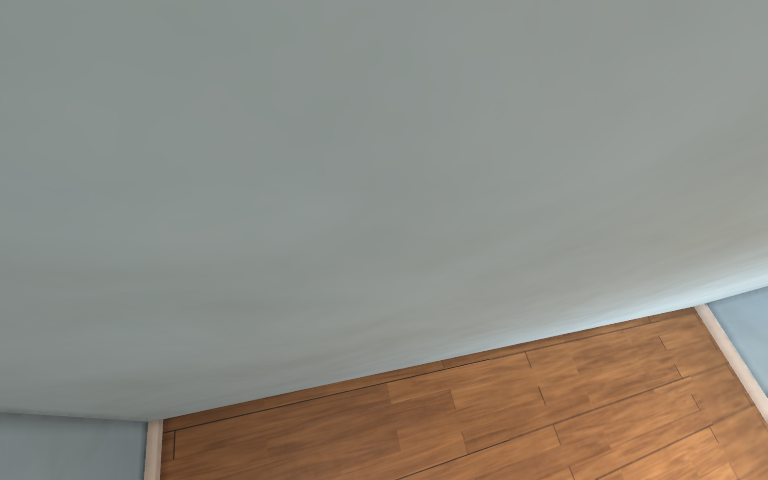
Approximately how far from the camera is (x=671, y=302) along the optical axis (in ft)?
6.730

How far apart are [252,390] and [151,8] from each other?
4.700 ft

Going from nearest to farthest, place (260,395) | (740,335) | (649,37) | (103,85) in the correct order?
(103,85) → (649,37) → (260,395) → (740,335)

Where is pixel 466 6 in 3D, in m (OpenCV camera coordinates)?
(0.034, -0.096, 0.136)

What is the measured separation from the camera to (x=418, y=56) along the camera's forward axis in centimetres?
15.2

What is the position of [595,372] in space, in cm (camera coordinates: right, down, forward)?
(162.0, 101.5, 253.8)

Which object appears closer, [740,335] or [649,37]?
[649,37]

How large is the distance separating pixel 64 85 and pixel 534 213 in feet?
1.163

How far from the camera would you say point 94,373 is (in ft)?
1.756

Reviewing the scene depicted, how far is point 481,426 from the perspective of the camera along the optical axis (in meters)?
2.062

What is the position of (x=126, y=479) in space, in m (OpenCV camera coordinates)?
(-0.967, 0.899, 1.244)

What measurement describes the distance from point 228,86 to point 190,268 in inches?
7.73

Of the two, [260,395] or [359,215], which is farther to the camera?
[260,395]

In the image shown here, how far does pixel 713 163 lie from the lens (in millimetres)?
329

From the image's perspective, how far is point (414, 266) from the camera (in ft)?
1.344

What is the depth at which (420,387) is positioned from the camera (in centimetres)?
205.4

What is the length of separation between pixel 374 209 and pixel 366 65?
128 mm

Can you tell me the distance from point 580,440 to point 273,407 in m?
2.021

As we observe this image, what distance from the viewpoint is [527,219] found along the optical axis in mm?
354

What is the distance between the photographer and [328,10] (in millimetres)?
126

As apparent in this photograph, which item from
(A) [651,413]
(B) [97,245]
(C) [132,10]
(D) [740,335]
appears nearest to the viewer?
(C) [132,10]

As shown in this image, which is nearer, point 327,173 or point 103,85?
point 103,85

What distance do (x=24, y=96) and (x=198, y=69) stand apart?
67 mm
